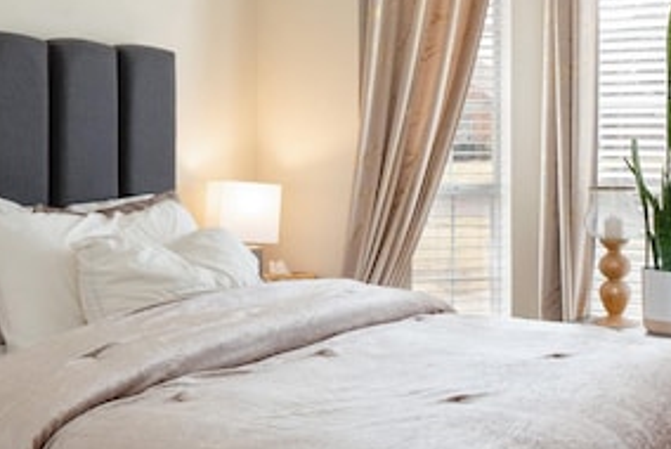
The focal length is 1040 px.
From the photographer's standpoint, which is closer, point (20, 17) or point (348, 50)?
point (20, 17)

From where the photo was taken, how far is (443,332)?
2.64 meters

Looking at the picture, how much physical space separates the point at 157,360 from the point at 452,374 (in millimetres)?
608

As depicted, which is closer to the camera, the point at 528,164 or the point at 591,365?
the point at 591,365

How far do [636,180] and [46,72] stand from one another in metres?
2.18

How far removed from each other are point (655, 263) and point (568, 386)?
1.83 meters

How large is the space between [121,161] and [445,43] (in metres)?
1.39

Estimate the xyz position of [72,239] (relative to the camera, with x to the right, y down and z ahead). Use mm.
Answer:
(-718, 40, 2830)

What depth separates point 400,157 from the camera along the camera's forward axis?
418cm

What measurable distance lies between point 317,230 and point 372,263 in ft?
1.06

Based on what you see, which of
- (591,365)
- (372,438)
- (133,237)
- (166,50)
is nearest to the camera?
(372,438)

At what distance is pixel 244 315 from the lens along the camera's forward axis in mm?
2432

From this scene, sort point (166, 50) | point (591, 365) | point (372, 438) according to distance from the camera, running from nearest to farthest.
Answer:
1. point (372, 438)
2. point (591, 365)
3. point (166, 50)

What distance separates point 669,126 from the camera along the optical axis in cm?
363

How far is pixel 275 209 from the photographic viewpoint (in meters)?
4.05

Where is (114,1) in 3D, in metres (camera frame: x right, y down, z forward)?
(-0.80, -0.81, 3.71)

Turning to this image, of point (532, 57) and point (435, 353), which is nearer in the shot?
point (435, 353)

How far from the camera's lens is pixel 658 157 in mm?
4041

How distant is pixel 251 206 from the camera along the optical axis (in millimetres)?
3992

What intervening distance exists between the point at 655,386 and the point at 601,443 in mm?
390

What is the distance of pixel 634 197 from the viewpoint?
3.66m

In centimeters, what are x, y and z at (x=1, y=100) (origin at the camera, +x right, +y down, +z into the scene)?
(-102, -38, 313)

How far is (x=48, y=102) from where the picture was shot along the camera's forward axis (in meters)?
3.33
